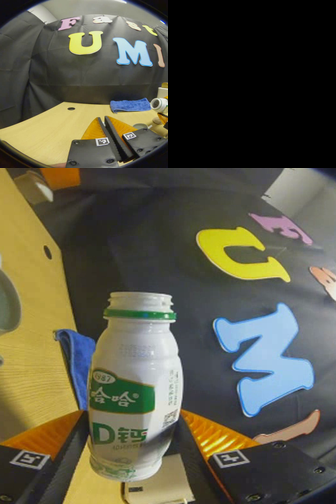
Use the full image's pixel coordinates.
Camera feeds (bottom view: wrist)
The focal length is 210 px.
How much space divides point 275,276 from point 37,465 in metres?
0.82

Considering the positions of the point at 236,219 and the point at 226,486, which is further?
the point at 236,219

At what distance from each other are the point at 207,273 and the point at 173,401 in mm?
607

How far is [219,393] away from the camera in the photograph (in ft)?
1.77

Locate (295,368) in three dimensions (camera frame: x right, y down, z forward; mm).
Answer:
(402, 98, 567)

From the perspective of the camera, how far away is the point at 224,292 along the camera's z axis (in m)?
0.63

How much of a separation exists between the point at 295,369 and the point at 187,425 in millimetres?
590

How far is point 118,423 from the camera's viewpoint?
0.352 feet

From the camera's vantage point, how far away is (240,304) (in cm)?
61.8

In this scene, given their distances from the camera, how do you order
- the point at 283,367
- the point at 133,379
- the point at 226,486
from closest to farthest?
the point at 226,486 < the point at 133,379 < the point at 283,367

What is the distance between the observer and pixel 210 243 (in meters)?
0.69

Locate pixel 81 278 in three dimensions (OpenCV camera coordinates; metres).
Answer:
(-0.276, -0.224, 0.641)

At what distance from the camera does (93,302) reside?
2.034ft

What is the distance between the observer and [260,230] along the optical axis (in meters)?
0.73

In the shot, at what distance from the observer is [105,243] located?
68.0cm

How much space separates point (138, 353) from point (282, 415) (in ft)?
2.09

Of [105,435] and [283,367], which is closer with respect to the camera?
[105,435]

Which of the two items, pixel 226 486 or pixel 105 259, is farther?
pixel 105 259

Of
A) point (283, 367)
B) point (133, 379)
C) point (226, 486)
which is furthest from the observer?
point (283, 367)

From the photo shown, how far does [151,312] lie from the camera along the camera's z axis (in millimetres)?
109

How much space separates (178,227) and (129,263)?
0.26 metres

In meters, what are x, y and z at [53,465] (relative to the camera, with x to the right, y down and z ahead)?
(-0.049, 0.067, 0.068)

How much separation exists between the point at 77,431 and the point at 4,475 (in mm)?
63
